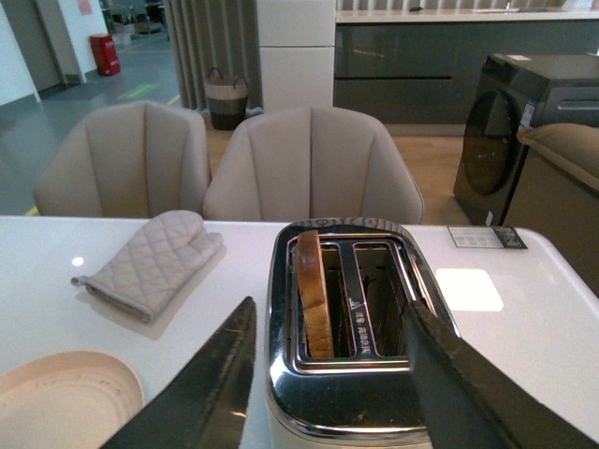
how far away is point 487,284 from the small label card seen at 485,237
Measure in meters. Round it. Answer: ~0.15 meters
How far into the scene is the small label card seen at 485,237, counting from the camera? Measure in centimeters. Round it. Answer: ~74 centimeters
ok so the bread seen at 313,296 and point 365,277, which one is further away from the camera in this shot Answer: Point 365,277
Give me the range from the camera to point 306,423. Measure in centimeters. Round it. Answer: ~24 centimeters
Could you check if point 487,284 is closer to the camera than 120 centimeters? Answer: Yes
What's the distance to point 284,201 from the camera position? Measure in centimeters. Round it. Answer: ~95 centimeters
